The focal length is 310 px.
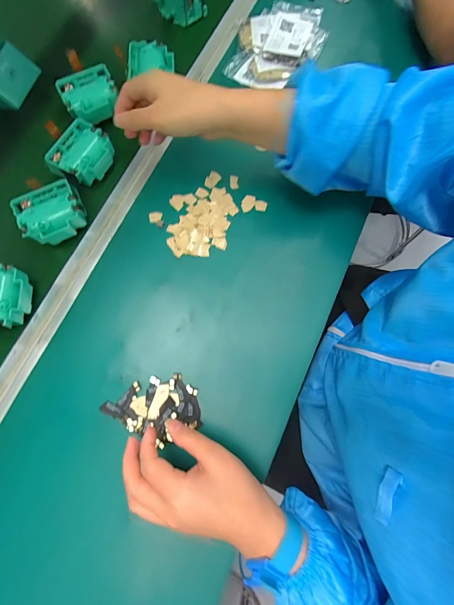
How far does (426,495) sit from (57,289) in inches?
17.04

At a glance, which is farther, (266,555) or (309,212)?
(309,212)

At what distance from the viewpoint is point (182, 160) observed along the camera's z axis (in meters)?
0.435

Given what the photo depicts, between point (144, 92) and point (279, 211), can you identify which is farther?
point (279, 211)

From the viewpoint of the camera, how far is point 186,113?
0.330 metres

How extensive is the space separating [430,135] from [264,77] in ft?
0.954

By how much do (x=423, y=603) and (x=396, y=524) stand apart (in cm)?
4.3

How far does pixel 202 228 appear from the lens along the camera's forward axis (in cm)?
41.8

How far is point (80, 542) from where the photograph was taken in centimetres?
52.2

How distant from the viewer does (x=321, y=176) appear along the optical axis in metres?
0.364

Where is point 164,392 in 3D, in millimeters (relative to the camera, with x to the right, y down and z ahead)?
(-73, 105, 367)

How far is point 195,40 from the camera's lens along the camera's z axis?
2.120 ft

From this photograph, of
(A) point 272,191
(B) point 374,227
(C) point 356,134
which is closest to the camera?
(C) point 356,134

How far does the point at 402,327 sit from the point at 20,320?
1.417 ft

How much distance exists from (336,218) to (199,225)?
18.8cm

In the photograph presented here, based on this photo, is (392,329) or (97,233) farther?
(97,233)

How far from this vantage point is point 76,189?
42.9 cm

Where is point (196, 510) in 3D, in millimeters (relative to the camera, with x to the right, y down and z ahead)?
(-26, 177, 265)

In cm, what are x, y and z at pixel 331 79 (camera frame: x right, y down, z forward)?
(11.4, -24.2, 33.1)

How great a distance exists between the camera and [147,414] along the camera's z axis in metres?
0.360

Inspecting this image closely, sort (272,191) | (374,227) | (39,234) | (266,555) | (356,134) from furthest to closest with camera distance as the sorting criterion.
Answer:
(374,227), (272,191), (39,234), (356,134), (266,555)

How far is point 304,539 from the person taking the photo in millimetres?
285

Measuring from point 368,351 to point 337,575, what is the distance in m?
0.197
